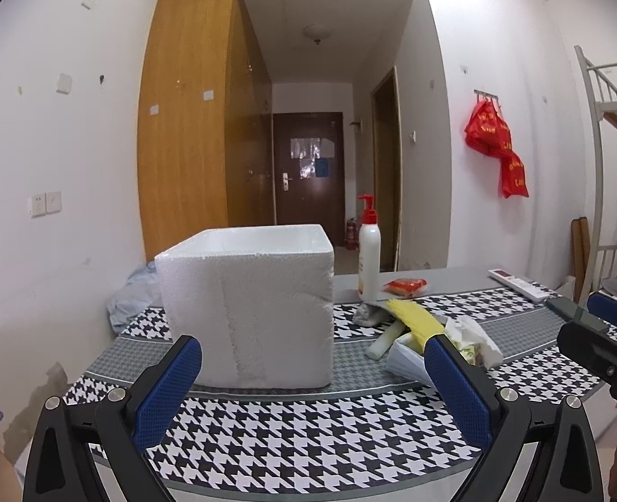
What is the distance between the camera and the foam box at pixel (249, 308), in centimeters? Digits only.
25.2
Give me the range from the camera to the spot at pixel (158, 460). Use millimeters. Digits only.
164
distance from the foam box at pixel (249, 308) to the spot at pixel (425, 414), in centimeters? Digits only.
21.4
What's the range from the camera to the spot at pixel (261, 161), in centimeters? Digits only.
276.6
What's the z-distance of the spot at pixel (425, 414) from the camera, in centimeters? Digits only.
22.4
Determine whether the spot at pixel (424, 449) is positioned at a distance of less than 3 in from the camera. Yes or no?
no
